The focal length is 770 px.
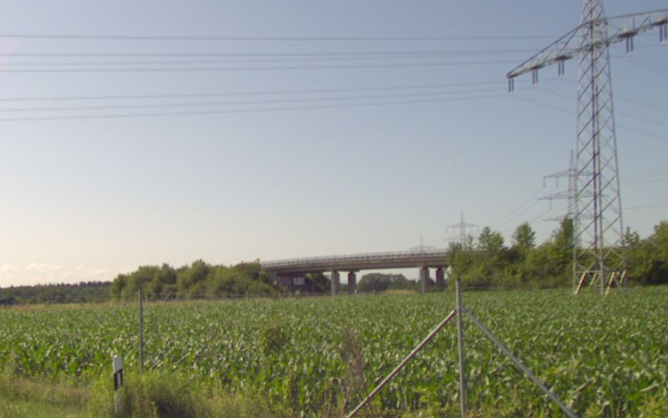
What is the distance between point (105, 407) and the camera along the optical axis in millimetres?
10631

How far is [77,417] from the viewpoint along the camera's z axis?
35.6 ft

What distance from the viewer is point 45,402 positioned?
12.3 meters

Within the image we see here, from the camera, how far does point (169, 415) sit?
1021 cm

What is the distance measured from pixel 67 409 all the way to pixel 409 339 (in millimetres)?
13743

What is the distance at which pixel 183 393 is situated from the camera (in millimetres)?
10403

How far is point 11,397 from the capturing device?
516 inches

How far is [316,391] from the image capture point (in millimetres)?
13204

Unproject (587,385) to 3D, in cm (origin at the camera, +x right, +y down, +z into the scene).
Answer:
(353, 243, 1135)

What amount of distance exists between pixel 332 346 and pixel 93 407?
14.0 meters

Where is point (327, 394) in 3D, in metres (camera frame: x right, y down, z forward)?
(-0.11, 3.14, 13.47)

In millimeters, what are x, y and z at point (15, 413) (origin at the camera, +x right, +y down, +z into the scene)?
(-4671, 2886, 10630)

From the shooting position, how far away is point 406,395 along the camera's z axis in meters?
12.5

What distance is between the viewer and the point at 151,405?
398 inches
